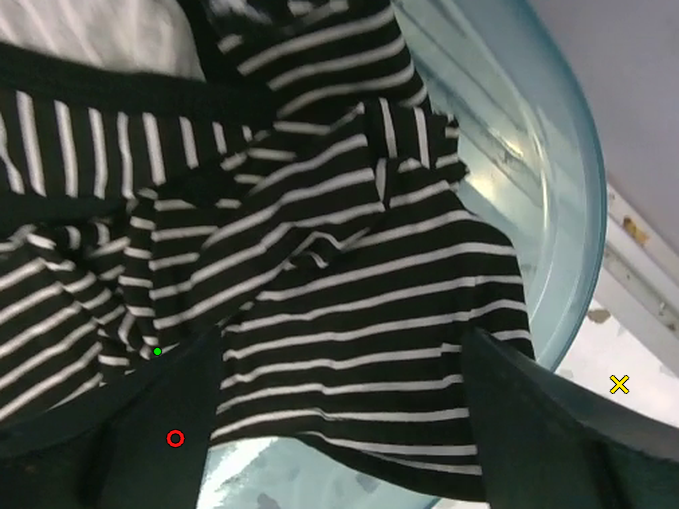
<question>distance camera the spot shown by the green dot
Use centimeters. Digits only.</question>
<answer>17.3</answer>
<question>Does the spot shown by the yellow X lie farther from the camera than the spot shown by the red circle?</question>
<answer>yes</answer>
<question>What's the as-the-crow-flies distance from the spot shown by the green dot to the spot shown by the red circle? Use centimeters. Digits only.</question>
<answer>7.0</answer>
